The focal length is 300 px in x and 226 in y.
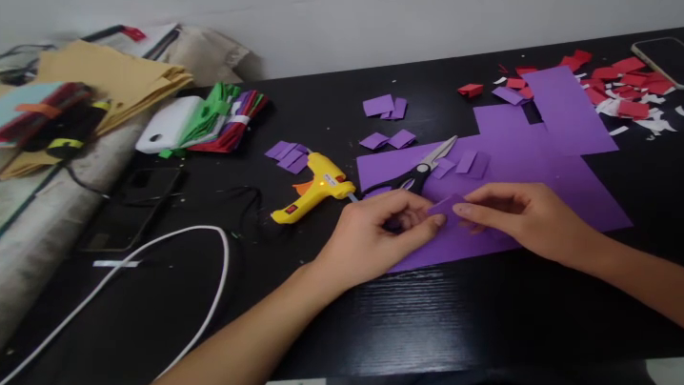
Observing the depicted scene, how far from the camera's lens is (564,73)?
37.9cm

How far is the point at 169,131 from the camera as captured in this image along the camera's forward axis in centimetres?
58.3

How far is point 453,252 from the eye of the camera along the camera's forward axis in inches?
12.71

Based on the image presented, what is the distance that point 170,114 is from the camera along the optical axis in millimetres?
610

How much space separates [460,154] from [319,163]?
19.5 centimetres

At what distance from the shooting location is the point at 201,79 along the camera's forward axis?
0.707 m

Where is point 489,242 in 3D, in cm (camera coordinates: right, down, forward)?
(15.4, 7.2, 30.6)

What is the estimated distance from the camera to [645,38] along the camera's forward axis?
35.9 centimetres

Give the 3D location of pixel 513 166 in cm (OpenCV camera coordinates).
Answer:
(21.8, -4.1, 35.1)

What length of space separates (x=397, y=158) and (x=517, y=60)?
1.074 ft

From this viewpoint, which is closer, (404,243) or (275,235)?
(404,243)

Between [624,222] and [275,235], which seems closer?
[624,222]

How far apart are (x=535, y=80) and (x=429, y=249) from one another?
1.248 ft

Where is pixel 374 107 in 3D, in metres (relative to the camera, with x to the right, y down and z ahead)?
(0.049, -0.181, 0.477)

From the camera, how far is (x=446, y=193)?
367 millimetres

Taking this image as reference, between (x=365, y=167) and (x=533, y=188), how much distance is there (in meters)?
0.236

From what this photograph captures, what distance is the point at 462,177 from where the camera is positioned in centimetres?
37.0

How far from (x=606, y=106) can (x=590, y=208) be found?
21.7 cm

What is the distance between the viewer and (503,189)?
0.855 ft

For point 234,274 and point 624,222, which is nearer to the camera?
point 624,222

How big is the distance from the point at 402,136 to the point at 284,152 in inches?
6.98
